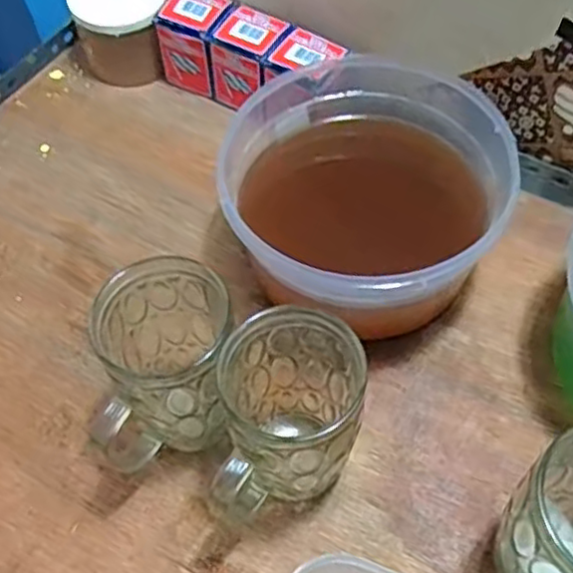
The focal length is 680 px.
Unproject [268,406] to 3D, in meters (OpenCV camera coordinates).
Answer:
(-0.012, 0.078, 0.438)

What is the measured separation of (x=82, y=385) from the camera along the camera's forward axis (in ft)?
1.565

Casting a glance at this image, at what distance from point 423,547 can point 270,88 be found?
1.051 ft

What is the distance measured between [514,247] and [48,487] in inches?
14.93

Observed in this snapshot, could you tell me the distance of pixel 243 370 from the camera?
15.02 inches

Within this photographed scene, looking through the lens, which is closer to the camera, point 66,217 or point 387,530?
point 387,530

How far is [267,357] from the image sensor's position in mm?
395

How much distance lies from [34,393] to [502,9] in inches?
16.86

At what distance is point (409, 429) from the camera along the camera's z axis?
0.453 m

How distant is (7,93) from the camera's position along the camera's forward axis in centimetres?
63.0

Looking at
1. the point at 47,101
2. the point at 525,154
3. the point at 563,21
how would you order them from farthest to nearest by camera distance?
the point at 47,101 > the point at 525,154 > the point at 563,21

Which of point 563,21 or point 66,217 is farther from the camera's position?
point 66,217

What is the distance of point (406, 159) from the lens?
1.655ft

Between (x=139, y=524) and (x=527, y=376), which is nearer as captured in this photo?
(x=139, y=524)

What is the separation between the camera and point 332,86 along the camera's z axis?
1.794 feet

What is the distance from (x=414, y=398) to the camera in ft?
1.527

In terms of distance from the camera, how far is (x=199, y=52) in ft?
1.922

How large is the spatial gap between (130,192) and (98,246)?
0.186 feet

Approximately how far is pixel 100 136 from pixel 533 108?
0.366 m

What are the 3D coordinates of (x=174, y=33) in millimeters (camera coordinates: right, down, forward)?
(-95, -216, 586)

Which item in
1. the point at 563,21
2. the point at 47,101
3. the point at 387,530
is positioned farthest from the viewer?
the point at 47,101

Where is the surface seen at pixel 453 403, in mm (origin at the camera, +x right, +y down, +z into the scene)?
(114, 80, 463)

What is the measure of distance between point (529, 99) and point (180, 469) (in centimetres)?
37.2
